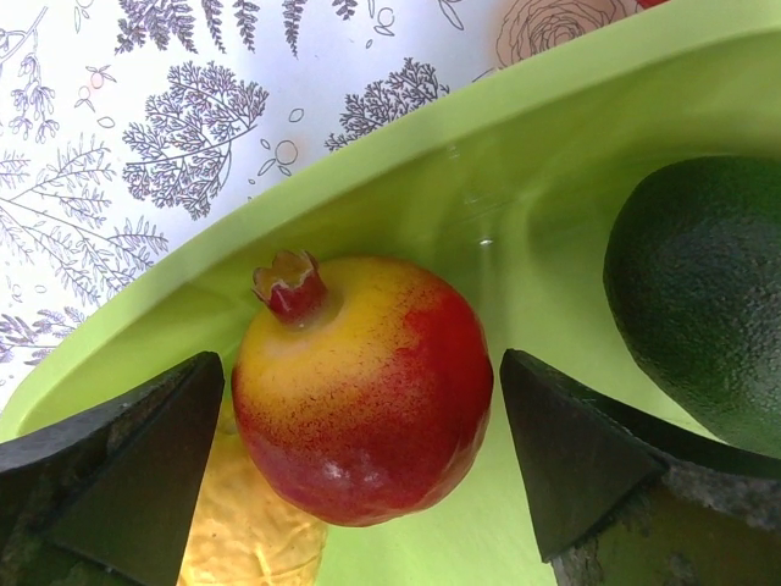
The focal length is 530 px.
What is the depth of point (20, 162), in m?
0.24
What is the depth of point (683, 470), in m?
0.07
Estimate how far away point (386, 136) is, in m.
0.10
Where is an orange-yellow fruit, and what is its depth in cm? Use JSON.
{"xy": [364, 379], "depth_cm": 11.8}
